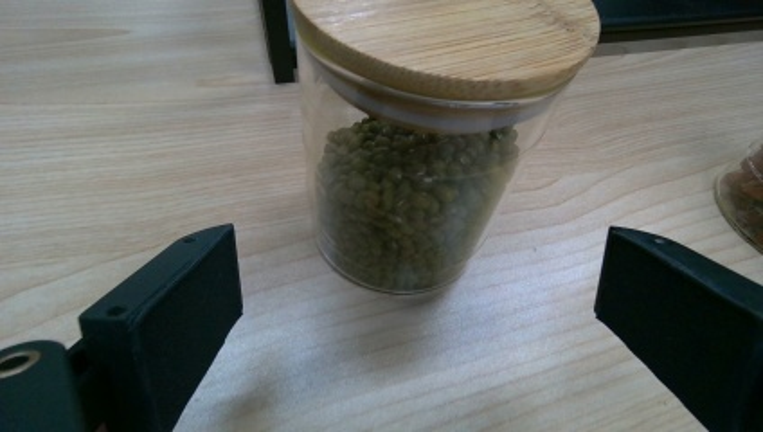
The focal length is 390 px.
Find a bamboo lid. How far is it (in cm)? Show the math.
Pixel: (461, 49)
Opposite edges: (314, 50), (591, 50)
Apparent size = 591 - 314 = 277 px
Actual size ≈ 5.3 cm
Distance from the camera = focal length · actual size / apparent size = 390 · 5.3 / 277 = 7.5 cm
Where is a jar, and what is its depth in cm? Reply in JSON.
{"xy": [436, 78], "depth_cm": 6.7}
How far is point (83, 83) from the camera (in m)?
0.184
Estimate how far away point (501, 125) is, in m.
0.077
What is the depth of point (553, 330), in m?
0.132
